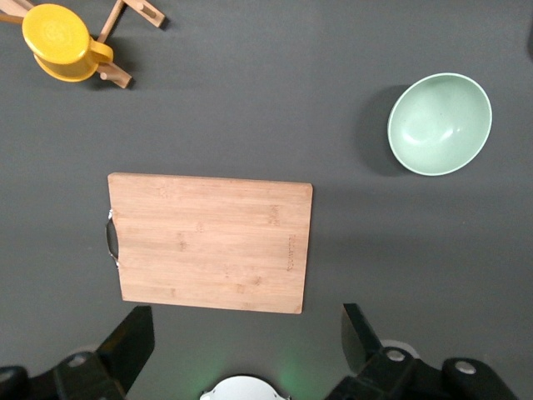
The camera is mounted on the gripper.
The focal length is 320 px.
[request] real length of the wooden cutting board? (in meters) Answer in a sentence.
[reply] Lengthwise, the wooden cutting board comes in at around 0.35 m.
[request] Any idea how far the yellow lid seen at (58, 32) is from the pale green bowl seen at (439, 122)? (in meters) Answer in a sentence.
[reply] The vector from the yellow lid to the pale green bowl has a length of 0.51 m.
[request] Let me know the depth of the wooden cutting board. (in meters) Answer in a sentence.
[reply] The range from the camera to the wooden cutting board is 0.55 m.
